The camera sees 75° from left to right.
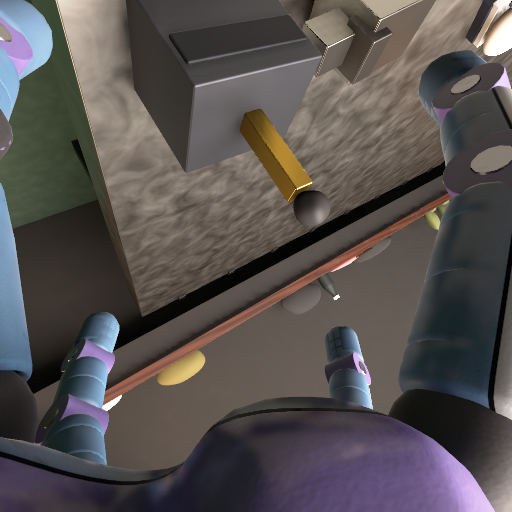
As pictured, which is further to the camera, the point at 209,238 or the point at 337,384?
the point at 209,238

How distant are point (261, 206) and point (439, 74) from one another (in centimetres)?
83.4

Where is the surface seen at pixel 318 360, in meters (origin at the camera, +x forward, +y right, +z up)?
(1.804, 0.339, -0.567)

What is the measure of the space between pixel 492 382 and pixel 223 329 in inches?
53.89

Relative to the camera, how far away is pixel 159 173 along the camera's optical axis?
53.3cm

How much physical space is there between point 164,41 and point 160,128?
0.335 ft

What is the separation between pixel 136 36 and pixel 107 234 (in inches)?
64.06

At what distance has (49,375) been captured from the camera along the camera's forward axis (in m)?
1.470

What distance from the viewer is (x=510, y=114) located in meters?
0.083

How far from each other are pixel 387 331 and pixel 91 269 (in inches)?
66.37

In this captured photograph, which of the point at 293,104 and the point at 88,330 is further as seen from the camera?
the point at 293,104

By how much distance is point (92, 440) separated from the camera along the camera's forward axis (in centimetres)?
13.2

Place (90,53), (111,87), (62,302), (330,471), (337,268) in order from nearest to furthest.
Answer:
(330,471)
(90,53)
(111,87)
(62,302)
(337,268)

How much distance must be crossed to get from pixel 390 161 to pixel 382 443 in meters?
1.444

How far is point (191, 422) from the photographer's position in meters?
1.541

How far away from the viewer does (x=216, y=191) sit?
703 mm

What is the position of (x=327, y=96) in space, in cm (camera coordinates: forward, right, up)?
(61.0, 13.1, 29.3)

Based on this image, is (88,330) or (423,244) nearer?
(88,330)

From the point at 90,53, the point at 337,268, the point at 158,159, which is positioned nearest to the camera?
the point at 90,53

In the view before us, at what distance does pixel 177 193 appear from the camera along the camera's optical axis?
620 mm

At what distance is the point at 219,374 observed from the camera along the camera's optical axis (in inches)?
64.96

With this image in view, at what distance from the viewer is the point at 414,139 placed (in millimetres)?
1223

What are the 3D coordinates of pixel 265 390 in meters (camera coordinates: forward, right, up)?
(1.676, 0.048, -0.679)
